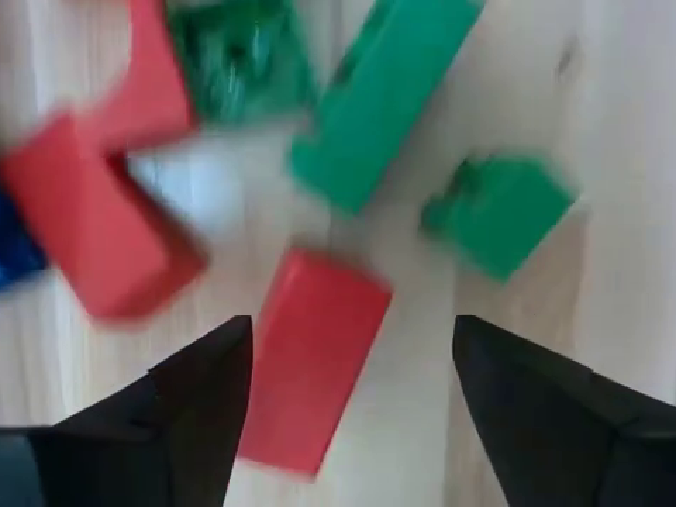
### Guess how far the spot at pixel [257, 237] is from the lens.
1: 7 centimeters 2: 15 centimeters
2

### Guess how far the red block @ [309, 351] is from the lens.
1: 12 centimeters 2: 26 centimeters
1

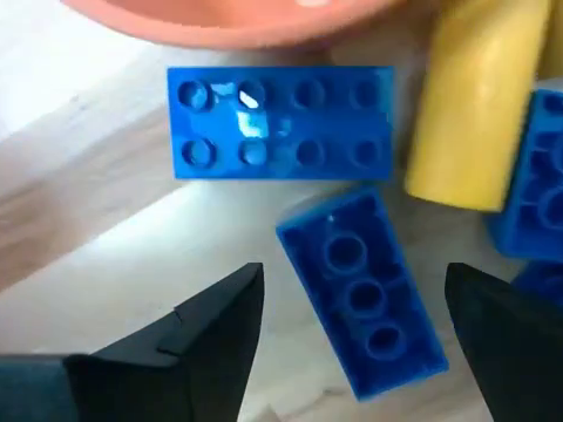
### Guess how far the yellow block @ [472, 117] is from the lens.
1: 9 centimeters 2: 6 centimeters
1

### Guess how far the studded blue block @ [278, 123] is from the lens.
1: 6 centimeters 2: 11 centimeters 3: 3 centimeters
2

